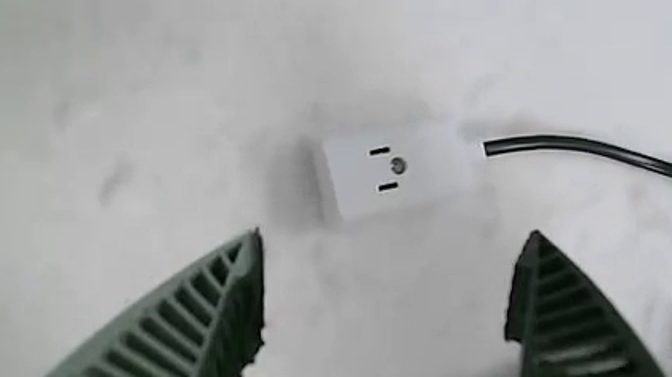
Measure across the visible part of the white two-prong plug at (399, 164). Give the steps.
Physical size ~ 2.8 cm
Opposite edges: (392, 128), (408, 207)
Apparent size = sqrt((408 - 392)**2 + (207 - 128)**2) = 81 px
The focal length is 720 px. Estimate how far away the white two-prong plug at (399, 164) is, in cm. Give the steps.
Distance = focal length * physical size / apparent size = 720 * 2.8 / 81 = 24.9 cm
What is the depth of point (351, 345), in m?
0.252
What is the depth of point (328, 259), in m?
0.258
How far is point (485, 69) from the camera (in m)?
0.282
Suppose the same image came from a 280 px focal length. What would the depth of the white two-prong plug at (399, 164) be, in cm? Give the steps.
Distance = focal length * physical size / apparent size = 280 * 2.8 / 81 = 9.7 cm
